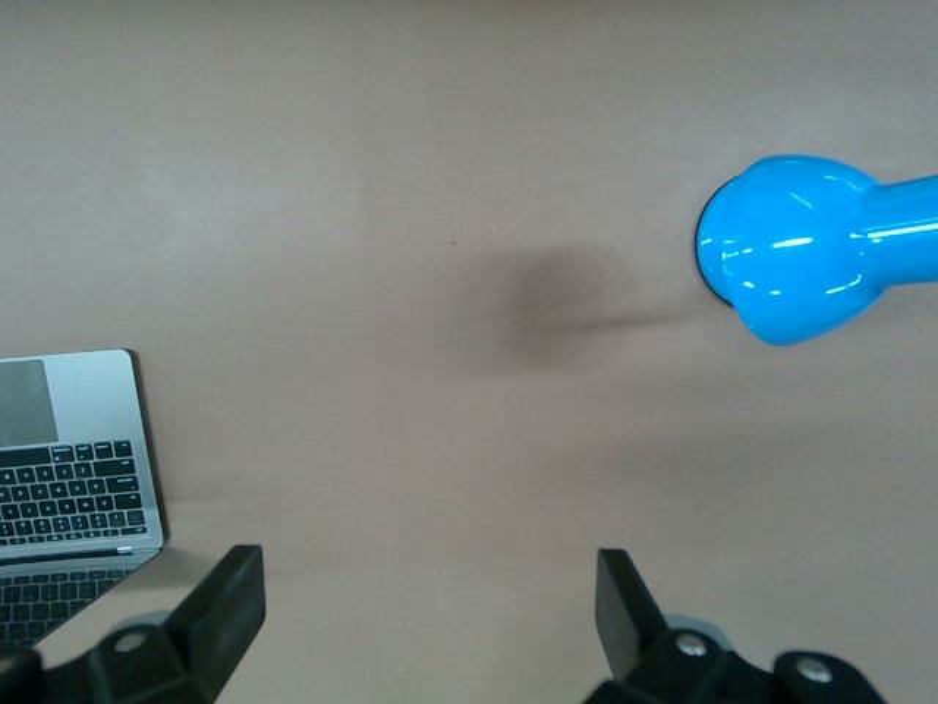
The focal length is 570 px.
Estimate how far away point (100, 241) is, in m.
0.550
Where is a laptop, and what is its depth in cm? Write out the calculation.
Pixel: (82, 524)
Opposite edges: (83, 352), (83, 607)
Size in the image = 607 − 352 = 255 px
Actual size ≈ 23.7 cm
Depth = focal length × actual size ÷ size in the image = 570 × 23.7 ÷ 255 = 53.0 cm
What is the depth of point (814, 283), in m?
0.324
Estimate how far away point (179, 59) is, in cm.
52.8
